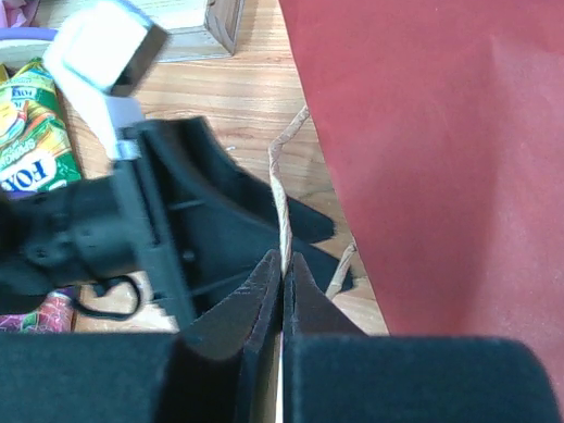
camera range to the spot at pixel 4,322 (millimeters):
424
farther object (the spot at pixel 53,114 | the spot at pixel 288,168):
spot at pixel 53,114
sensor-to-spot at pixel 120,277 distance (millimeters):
245
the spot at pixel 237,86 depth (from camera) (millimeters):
395
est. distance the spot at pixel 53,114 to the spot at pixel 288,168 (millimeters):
275
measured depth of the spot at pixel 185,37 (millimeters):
381
